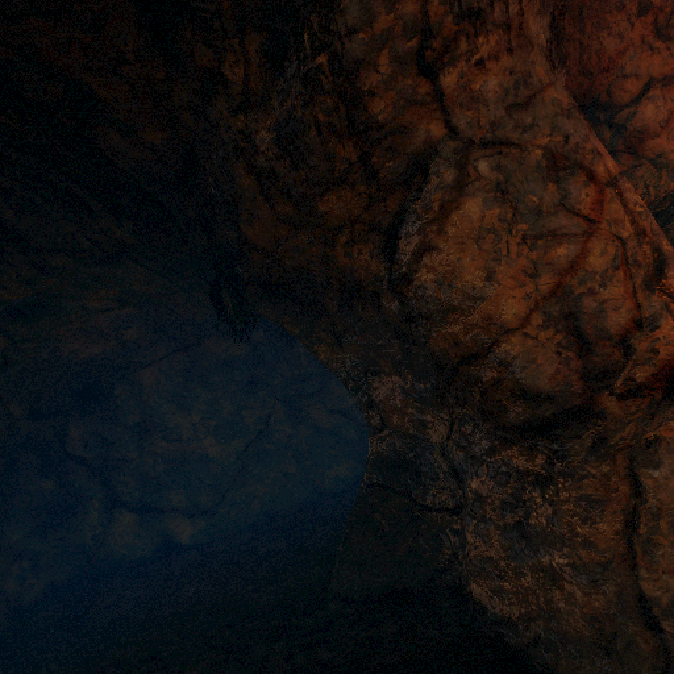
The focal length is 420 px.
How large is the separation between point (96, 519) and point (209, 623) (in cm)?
534

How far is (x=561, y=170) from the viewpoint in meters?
2.67

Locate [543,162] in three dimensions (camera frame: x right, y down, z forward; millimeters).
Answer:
(1286, -1091, 2658)

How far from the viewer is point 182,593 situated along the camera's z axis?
5.81m

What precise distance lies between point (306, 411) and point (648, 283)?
870 centimetres

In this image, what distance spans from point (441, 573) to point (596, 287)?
8.87ft

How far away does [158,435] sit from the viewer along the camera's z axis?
938 centimetres

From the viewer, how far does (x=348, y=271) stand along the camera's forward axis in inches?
144

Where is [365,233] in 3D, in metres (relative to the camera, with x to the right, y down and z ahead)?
(0.21, -0.79, 3.23)

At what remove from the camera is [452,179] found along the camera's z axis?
274 cm

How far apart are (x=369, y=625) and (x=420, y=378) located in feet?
7.16

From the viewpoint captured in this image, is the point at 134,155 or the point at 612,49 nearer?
the point at 612,49

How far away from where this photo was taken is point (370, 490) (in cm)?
487

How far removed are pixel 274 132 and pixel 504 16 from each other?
161 centimetres

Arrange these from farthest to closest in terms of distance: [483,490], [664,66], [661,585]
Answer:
[664,66]
[483,490]
[661,585]

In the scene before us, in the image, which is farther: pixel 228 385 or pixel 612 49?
pixel 228 385

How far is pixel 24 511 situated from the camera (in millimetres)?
8055

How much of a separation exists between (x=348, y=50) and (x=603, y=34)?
2.42 m

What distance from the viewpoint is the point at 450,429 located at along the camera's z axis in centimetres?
384

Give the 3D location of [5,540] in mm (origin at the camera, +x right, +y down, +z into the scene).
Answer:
(-6076, 3727, 7631)

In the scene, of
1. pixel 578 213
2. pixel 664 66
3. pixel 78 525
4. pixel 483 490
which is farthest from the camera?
pixel 78 525

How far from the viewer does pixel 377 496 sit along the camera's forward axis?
4.77m

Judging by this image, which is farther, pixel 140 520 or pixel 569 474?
pixel 140 520
